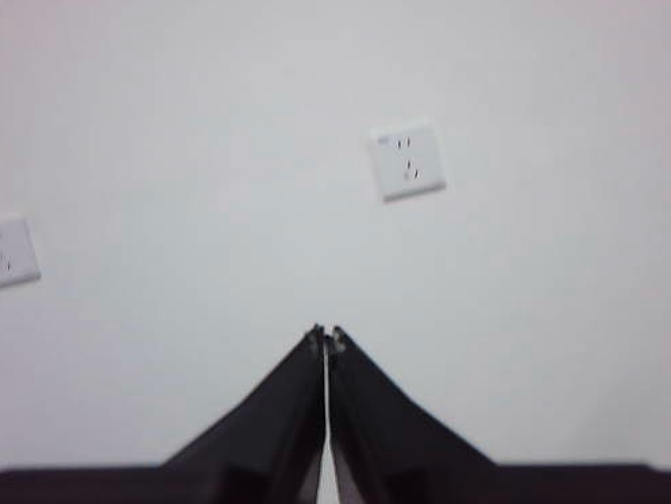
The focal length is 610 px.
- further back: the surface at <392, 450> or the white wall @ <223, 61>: The white wall @ <223, 61>.
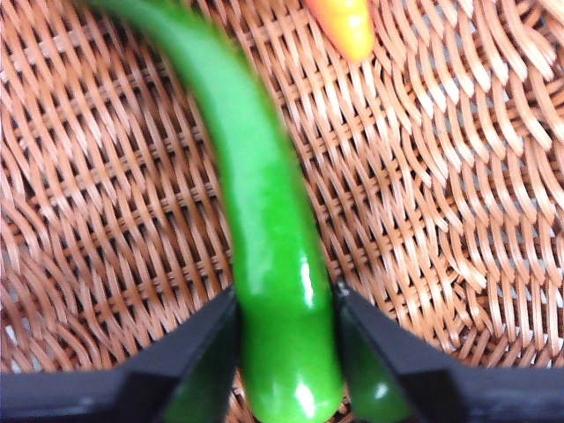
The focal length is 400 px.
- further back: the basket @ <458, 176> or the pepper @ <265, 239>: The basket.
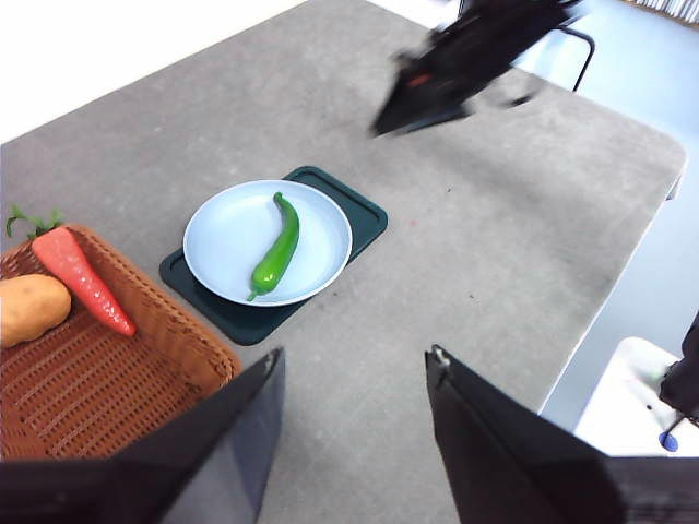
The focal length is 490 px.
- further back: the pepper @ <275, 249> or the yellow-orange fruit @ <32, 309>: The pepper.
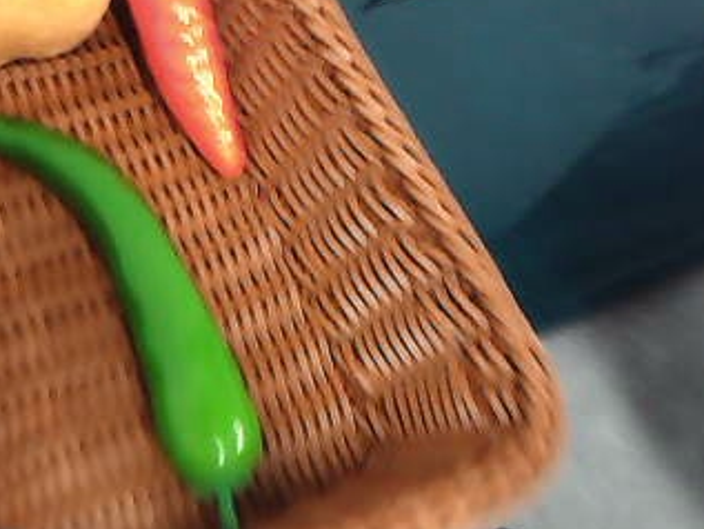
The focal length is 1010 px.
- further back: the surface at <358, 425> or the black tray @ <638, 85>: The black tray @ <638, 85>.
